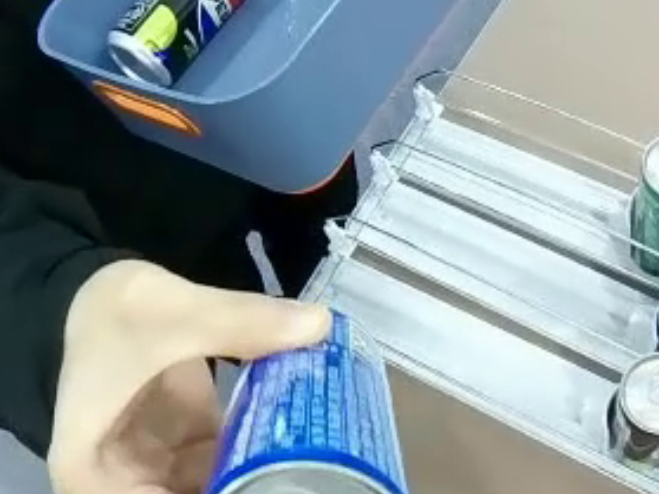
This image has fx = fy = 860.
Pixel (438, 296) is at a depth of 68.1 cm.
Pixel (166, 341) is at a depth of 26.4 cm.
Pixel (3, 377) is at a depth of 31.6 cm.
Pixel (511, 204) is at a depth of 69.6 cm.
Pixel (50, 15) is at a depth of 49.6 cm.
